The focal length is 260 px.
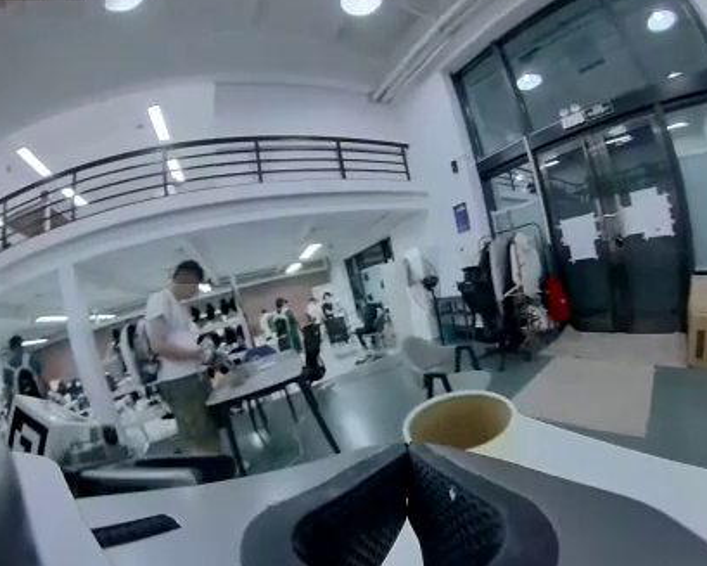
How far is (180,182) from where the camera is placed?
3.305m

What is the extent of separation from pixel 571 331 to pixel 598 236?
1290mm

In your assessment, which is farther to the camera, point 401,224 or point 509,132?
point 401,224

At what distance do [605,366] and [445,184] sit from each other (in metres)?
3.501

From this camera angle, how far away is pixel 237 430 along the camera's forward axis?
2634 millimetres

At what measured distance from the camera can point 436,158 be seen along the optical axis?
13.542 ft

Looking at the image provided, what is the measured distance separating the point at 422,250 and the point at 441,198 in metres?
0.952

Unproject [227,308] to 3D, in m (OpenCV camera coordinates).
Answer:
(-1.867, 0.344, 3.801)

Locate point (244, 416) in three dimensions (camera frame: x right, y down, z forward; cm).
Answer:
(-142.5, 160.8, 300.8)

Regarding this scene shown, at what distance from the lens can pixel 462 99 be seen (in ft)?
12.314

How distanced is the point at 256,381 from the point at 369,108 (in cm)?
497.6

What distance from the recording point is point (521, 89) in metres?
2.797

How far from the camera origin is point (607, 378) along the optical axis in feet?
4.673

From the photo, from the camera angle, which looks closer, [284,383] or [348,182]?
[284,383]

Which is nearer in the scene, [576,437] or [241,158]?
[576,437]

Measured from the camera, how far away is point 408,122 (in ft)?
14.919

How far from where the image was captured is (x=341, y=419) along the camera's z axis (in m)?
2.341

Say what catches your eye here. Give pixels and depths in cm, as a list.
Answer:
- container (460, 419): 41.6 cm
